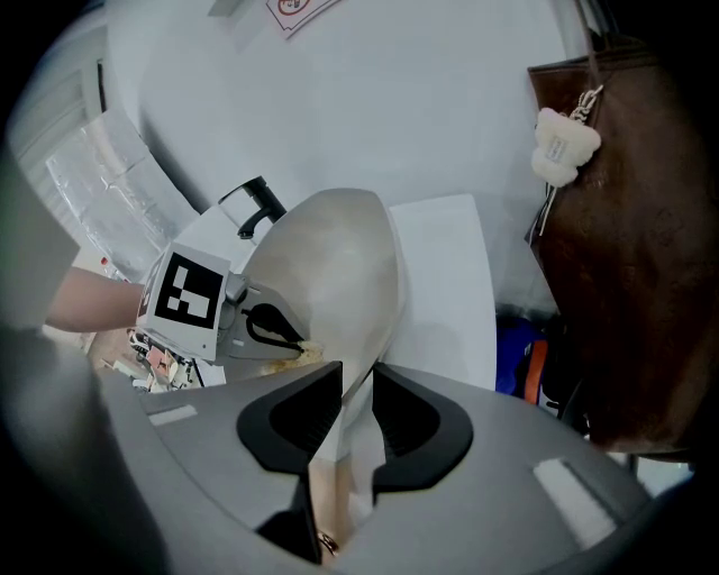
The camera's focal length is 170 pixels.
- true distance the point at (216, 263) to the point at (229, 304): 44 mm
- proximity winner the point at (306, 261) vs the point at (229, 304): The point at (229, 304)
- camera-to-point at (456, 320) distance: 136 mm
